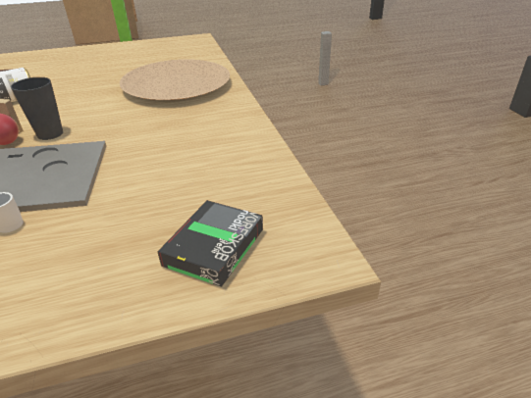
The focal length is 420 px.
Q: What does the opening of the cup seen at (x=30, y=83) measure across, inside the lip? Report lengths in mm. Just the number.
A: 52
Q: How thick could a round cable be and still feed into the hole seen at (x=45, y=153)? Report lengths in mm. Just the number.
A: 35
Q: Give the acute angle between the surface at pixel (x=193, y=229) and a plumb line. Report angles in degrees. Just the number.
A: 90
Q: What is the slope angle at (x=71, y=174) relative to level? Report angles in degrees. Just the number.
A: 0
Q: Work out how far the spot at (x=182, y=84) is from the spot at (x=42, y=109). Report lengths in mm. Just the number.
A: 277
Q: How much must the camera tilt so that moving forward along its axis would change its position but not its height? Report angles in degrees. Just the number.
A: 36
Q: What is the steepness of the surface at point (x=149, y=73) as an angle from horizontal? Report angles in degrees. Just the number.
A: 19
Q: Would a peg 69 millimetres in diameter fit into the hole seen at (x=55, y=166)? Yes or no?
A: no
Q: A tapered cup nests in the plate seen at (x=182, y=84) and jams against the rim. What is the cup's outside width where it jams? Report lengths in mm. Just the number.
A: 202
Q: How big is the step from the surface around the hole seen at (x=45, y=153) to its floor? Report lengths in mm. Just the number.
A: 5
